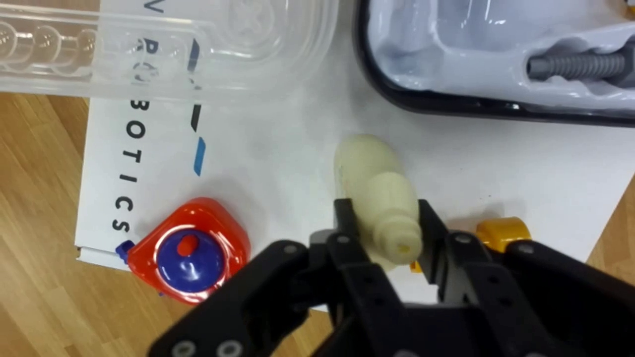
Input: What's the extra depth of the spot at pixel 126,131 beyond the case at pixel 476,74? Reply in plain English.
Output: My estimate is 44 mm.
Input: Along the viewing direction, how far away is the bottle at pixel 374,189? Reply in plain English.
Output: The depth is 153 mm.
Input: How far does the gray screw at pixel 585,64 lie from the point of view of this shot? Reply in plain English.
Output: 155 mm, roughly.
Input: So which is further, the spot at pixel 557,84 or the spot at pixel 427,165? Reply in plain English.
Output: The spot at pixel 427,165 is deeper.
